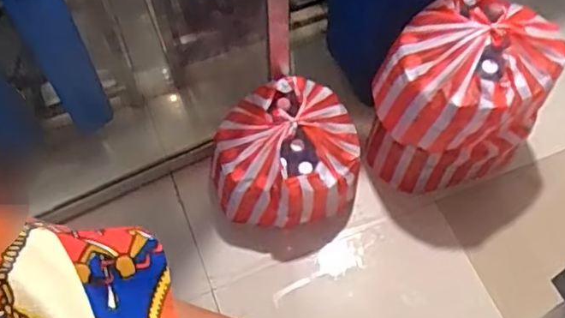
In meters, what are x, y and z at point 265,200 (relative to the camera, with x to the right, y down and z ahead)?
(-0.037, 0.093, 1.355)

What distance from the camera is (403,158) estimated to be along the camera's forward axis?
141.9 cm

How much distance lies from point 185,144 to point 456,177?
0.680 meters

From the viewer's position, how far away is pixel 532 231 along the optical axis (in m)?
1.483

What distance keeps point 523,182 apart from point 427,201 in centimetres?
26.9

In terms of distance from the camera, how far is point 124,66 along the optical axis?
1679 mm

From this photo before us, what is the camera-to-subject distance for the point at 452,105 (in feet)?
3.851

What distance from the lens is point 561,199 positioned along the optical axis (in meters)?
1.506

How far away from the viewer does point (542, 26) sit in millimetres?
1232

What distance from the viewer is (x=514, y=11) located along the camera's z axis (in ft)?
4.106

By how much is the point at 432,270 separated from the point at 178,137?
0.723 metres

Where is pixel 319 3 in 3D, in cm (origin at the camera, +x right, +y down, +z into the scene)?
(10.9, -45.3, 174.7)

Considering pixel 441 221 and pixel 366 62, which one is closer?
pixel 441 221

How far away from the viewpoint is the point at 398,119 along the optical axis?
1.327 m

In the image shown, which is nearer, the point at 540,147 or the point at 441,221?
the point at 441,221

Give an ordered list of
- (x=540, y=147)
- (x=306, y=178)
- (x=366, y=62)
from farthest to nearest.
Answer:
1. (x=366, y=62)
2. (x=540, y=147)
3. (x=306, y=178)

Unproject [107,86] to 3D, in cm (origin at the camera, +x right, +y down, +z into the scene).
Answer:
(-46.7, -19.4, 160.4)

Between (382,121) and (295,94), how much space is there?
8.69 inches

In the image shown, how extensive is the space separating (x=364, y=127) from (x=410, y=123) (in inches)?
14.07

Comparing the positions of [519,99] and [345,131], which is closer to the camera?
[519,99]

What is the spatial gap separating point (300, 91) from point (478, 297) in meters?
0.649

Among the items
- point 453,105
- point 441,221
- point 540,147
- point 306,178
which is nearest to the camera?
point 453,105

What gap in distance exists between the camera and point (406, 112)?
4.243ft
